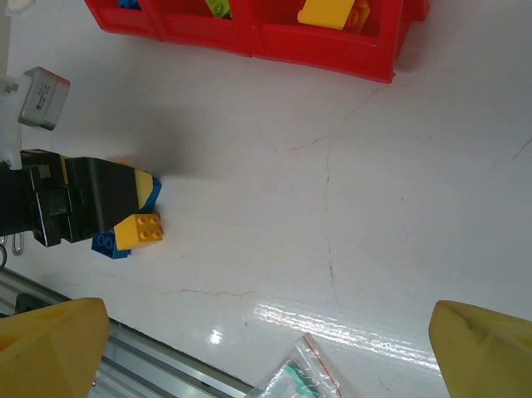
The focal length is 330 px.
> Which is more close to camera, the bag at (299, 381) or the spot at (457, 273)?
The spot at (457, 273)
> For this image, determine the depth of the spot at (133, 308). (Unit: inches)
15.4 inches
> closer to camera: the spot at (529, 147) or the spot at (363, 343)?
The spot at (529, 147)
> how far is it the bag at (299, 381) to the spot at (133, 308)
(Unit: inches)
8.9 inches
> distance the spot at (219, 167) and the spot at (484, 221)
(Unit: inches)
8.9 inches
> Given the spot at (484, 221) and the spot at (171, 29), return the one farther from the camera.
The spot at (171, 29)
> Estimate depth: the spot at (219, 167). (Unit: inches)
12.9 inches
